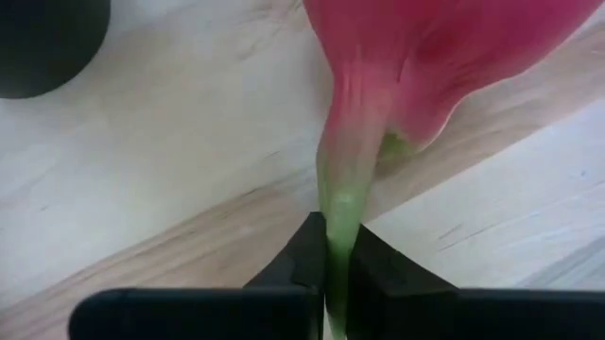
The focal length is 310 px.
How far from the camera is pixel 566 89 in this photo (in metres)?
0.12

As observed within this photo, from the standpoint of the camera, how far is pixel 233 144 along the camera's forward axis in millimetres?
126

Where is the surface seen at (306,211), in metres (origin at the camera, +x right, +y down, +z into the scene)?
(0.001, 0.015, 0.118)

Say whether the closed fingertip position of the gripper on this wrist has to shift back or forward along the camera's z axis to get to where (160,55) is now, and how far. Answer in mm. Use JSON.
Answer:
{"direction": "forward", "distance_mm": 27}

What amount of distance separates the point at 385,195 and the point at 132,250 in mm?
101

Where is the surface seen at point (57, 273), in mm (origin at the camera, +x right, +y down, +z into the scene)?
(-98, 40, 120)

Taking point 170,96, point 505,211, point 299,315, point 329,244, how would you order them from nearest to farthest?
point 299,315 < point 329,244 < point 505,211 < point 170,96

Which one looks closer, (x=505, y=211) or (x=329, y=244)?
(x=329, y=244)

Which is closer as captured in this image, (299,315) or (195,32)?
(299,315)

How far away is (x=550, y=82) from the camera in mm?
121

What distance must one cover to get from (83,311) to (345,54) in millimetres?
88

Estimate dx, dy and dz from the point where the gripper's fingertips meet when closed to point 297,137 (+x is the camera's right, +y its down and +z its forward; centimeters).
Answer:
(-1.3, -3.3, 1.5)

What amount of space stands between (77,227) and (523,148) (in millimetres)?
180

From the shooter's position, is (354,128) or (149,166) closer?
(354,128)

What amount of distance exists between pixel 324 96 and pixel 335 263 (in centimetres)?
6.8

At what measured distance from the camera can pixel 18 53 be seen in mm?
122

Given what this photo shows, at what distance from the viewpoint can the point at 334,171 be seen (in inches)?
3.96

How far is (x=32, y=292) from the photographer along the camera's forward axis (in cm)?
11.9

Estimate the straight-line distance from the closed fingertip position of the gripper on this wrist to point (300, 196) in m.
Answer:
0.02

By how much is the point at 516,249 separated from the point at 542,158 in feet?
0.12

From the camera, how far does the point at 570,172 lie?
0.11m

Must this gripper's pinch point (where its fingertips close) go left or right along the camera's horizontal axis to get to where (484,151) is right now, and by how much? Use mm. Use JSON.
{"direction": "right", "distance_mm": 59}

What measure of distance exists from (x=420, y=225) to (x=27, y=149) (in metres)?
0.17

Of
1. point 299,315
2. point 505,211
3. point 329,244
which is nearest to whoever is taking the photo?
point 299,315

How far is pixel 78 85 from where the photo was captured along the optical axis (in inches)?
5.40

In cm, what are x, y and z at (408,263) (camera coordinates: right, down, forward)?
(2.3, 2.0, 6.8)

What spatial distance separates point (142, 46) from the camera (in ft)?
0.46
